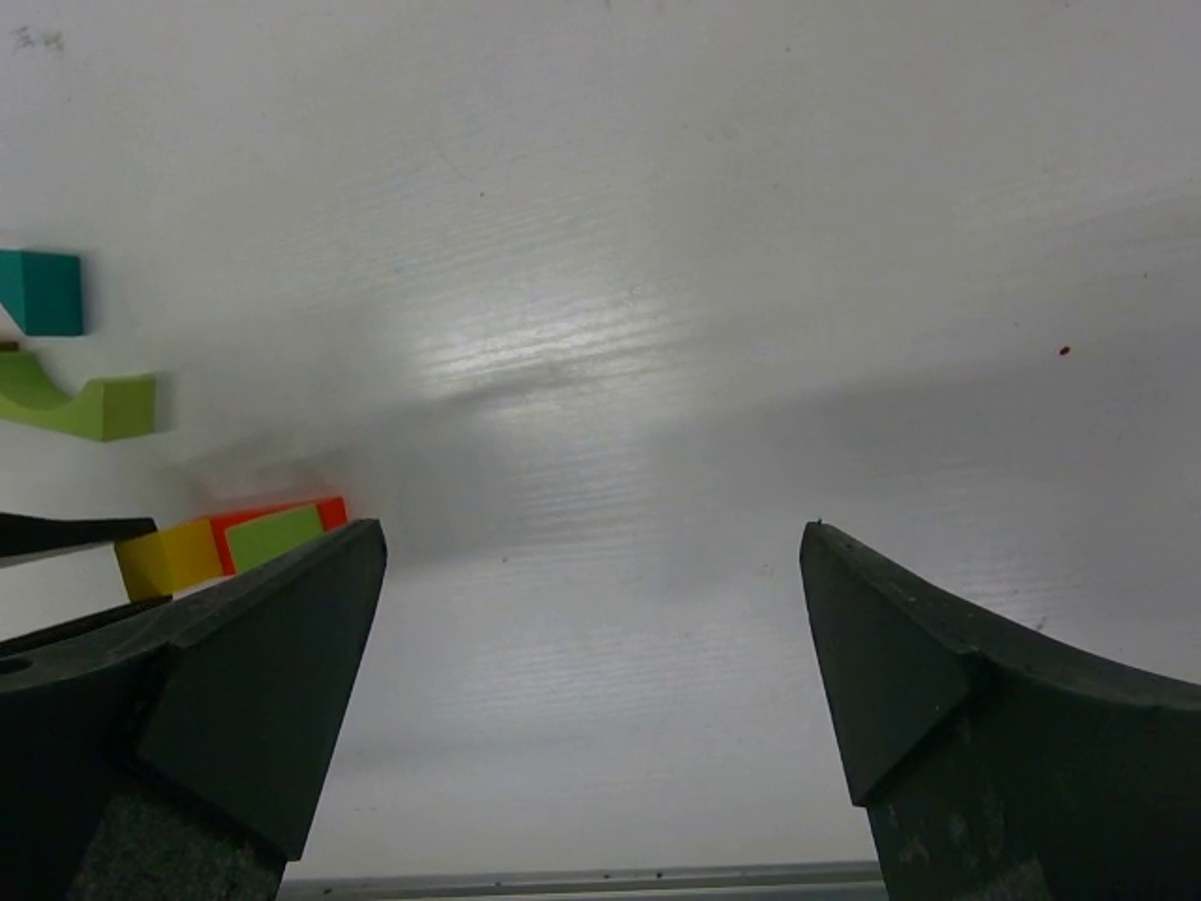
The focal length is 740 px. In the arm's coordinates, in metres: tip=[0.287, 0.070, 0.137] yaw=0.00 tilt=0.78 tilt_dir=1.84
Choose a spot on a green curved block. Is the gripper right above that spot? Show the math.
Green curved block: pixel (115, 408)
Spot straight below the gripper: (689, 455)
Offset right in the picture ≈ -0.234 m
Offset up in the picture ≈ 0.013 m
Picture right, in the arm's axes = (cos(yaw), sin(yaw)) = (cos(0.00), sin(0.00)) = (1.000, 0.000)
Picture up, in the arm's axes = (-sin(yaw), cos(yaw)) = (0.000, 1.000)
Move = offset right × picture right + offset up × picture up = -0.234 × (1.000, 0.000) + 0.013 × (0.000, 1.000) = (-0.234, 0.013) m
New position = tip + move = (0.287, 0.070) + (-0.234, 0.013) = (0.053, 0.083) m
Distance to move = √((-0.234)² + 0.013²) = 0.234 m
Lined up (within 0.02 m)? 0.234 ≥ 0.02, so no
